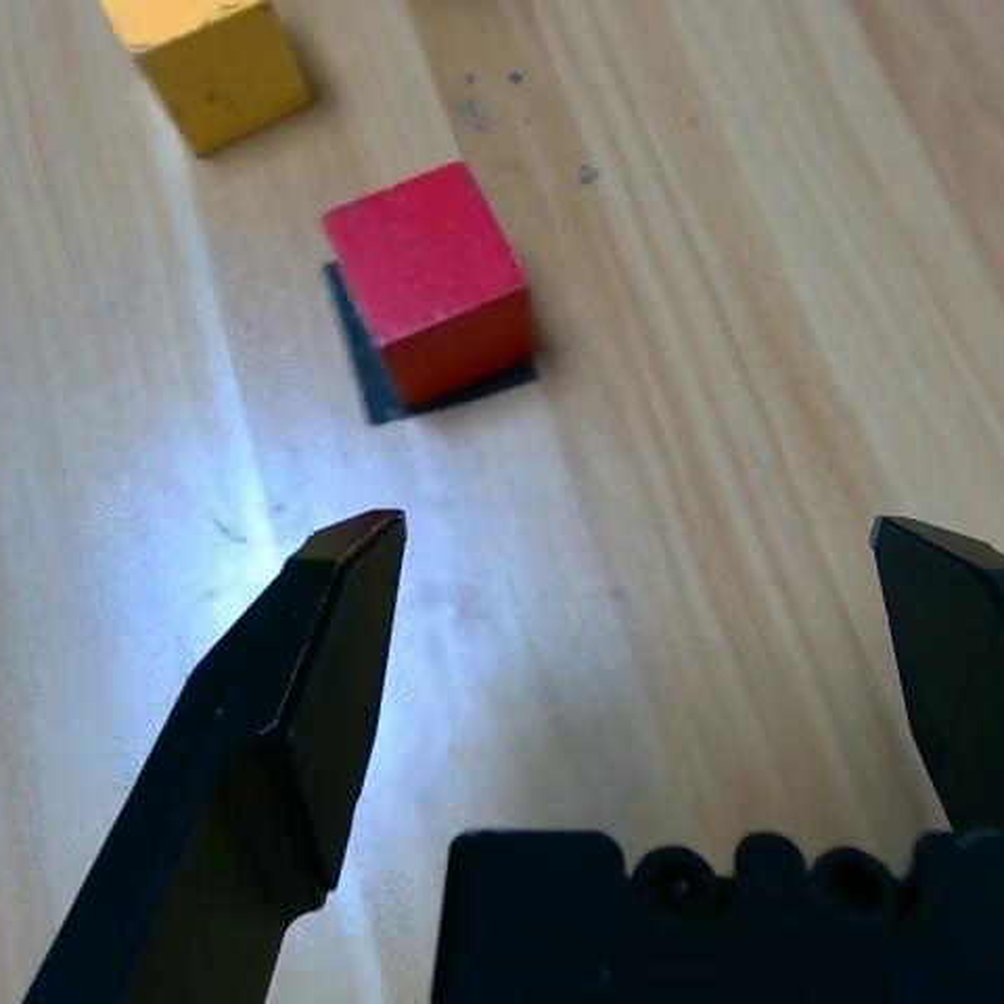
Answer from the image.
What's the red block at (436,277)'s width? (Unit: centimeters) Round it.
About 4 centimeters.
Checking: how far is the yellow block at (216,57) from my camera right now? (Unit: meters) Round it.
Estimated at 0.23 meters.
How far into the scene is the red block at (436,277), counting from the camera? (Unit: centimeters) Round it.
The camera is 20 centimeters from the red block at (436,277).
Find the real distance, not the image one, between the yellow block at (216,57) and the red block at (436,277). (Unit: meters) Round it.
Estimated: 0.10 meters.
